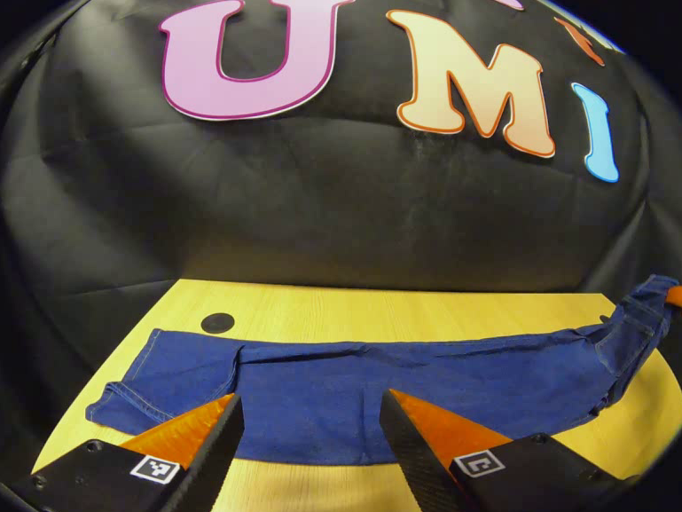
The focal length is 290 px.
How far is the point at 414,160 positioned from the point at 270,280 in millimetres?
345

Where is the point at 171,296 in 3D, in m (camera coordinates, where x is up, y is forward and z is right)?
(-0.081, 0.451, -0.311)

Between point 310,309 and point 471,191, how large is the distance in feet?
1.152

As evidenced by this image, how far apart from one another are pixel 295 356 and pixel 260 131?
35.5 cm

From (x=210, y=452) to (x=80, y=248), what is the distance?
0.560m

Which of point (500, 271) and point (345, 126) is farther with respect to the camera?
point (500, 271)

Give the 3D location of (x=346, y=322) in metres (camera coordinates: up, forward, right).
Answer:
(-0.117, 0.432, 0.010)

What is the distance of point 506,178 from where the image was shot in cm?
41.7

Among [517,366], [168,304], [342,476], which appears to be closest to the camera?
[342,476]

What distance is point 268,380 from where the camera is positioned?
289mm

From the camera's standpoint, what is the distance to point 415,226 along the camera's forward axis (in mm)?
462

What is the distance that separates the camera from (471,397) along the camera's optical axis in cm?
28.1

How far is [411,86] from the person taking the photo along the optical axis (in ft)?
1.116

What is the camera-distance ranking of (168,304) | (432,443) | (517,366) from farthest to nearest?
(168,304) > (517,366) > (432,443)

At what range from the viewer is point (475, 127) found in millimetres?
372

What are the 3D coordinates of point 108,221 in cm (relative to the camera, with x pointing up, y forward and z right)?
(8.6, 39.2, -42.2)

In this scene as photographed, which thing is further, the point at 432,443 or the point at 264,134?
the point at 264,134

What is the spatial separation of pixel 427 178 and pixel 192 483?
0.465 metres

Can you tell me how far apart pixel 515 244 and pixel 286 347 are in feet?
1.526

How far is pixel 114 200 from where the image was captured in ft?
1.248

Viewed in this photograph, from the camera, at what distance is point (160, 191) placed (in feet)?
1.291

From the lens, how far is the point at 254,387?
277 millimetres

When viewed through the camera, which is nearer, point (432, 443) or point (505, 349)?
point (432, 443)
